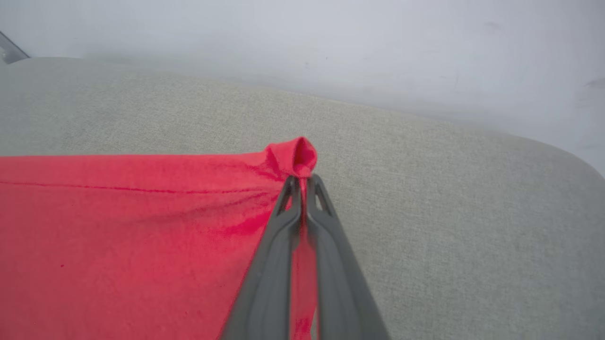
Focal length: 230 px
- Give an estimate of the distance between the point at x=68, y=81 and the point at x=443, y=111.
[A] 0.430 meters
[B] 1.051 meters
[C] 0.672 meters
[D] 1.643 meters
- C
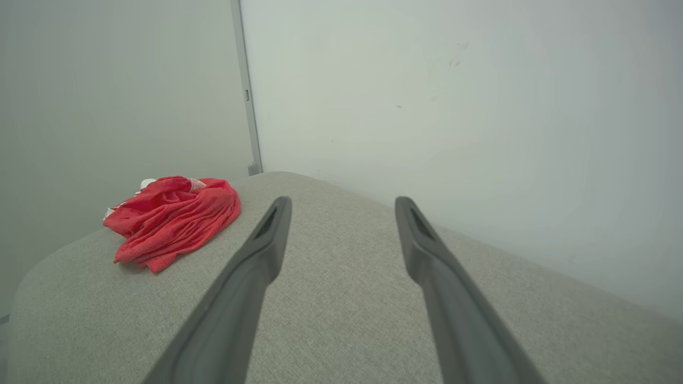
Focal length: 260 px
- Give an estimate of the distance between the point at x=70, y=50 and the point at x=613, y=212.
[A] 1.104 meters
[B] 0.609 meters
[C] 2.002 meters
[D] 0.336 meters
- A
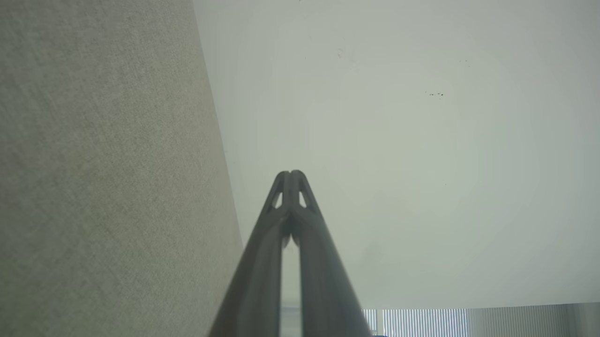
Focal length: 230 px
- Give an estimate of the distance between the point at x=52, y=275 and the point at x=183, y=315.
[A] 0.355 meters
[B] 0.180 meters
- B
